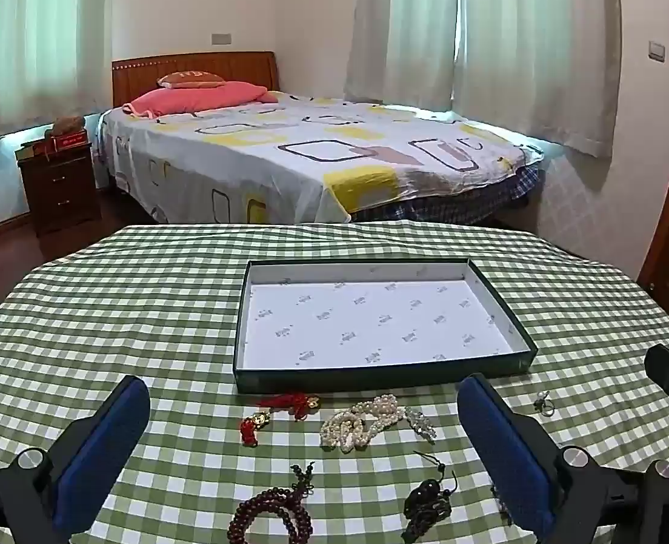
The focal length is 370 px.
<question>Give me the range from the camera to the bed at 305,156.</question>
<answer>The camera depth at the bed at 305,156 is 35.7 inches.</answer>
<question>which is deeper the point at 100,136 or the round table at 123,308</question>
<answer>Between the point at 100,136 and the round table at 123,308, the object deeper in the scene is the point at 100,136.</answer>
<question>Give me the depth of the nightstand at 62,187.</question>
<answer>The range from the camera to the nightstand at 62,187 is 66.9 inches.</answer>
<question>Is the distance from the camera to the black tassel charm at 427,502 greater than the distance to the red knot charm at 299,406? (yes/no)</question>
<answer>no</answer>
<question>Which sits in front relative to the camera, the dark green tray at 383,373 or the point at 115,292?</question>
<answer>In this photo, of the dark green tray at 383,373 and the point at 115,292, the one closer to the camera is the dark green tray at 383,373.</answer>
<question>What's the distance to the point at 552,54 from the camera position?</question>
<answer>The distance from the camera to the point at 552,54 is 52.6 inches.</answer>
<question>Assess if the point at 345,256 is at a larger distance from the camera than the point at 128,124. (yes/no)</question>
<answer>no</answer>
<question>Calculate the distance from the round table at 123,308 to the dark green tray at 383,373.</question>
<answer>The segment joining the round table at 123,308 and the dark green tray at 383,373 has a length of 13.9 inches.</answer>
